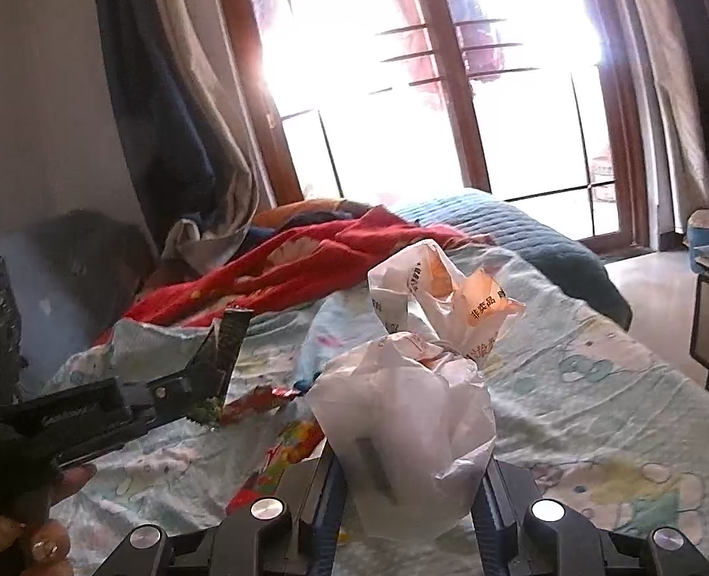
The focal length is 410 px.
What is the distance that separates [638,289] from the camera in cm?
147.7

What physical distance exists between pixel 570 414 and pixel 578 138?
73.94 inches

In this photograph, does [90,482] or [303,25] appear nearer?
[90,482]

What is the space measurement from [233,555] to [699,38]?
2239 mm

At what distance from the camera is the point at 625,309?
73.5 cm

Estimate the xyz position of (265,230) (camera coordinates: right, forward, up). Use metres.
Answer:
(-0.305, 1.373, 0.197)

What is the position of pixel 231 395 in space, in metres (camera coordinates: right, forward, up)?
(-0.135, 0.421, -0.113)

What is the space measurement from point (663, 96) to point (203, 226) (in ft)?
6.43

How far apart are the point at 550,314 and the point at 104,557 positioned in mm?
481

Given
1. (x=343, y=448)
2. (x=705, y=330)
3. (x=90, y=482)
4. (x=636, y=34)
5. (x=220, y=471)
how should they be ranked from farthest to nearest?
1. (x=636, y=34)
2. (x=705, y=330)
3. (x=90, y=482)
4. (x=220, y=471)
5. (x=343, y=448)

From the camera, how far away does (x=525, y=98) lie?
1629 millimetres

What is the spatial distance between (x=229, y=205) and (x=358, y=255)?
907mm

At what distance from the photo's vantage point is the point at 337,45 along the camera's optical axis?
5.093 ft

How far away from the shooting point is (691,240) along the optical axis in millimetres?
1327

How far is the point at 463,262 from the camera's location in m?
0.55

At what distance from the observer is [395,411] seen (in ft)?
0.28

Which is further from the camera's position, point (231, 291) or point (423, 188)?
point (423, 188)

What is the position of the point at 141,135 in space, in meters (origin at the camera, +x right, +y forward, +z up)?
(-0.772, 1.261, 0.556)

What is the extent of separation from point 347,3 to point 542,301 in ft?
5.51

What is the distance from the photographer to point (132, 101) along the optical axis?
4.068 feet

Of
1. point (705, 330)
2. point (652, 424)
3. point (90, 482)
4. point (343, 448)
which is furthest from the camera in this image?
point (705, 330)

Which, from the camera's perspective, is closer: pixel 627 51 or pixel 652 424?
pixel 652 424

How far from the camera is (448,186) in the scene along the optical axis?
1775 millimetres
